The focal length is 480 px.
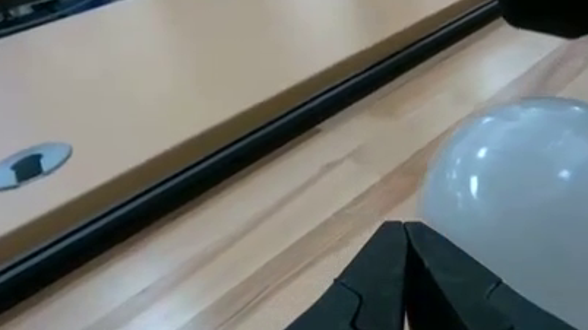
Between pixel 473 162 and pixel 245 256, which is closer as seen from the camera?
pixel 473 162

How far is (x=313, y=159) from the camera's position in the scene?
15.06 inches

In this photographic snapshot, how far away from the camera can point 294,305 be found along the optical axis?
265 mm

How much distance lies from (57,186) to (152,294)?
176mm

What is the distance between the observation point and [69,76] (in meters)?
0.671

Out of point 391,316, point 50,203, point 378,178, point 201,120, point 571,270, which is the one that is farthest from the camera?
point 201,120

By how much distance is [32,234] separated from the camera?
15.37 inches

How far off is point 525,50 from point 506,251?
43.2 centimetres

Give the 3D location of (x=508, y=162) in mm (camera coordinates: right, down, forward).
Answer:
(49, 0, 103)

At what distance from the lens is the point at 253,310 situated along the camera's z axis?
270 mm

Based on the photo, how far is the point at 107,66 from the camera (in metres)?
0.676

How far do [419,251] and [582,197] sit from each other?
42mm

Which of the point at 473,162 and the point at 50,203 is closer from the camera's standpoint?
the point at 473,162

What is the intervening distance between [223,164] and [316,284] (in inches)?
5.76

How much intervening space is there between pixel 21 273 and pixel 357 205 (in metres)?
0.216

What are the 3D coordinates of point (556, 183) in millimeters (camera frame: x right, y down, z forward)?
(58, 4, 97)

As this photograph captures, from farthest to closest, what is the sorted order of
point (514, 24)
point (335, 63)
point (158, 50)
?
point (158, 50)
point (335, 63)
point (514, 24)

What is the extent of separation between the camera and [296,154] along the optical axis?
395 mm

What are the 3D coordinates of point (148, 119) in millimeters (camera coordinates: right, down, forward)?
(-144, -46, 501)

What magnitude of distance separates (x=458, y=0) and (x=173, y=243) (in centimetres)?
49.2

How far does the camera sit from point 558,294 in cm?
9.5

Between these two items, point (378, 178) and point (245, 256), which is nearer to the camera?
point (245, 256)

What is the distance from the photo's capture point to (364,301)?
0.067 m
